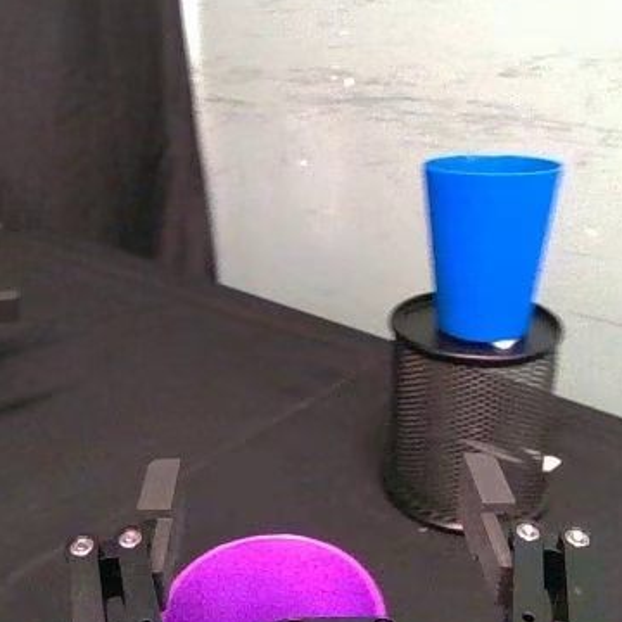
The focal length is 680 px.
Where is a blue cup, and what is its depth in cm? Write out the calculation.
Pixel: (489, 246)
Endpoints: (431, 253), (545, 253)
Apparent size = 545 − 431 = 114 px
Physical size ≈ 5.1 cm
Depth = focal length × physical size / apparent size = 680 × 5.1 / 114 = 30.4 cm
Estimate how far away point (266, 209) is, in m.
1.05
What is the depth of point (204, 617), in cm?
21.4
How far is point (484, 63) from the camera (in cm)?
72.8
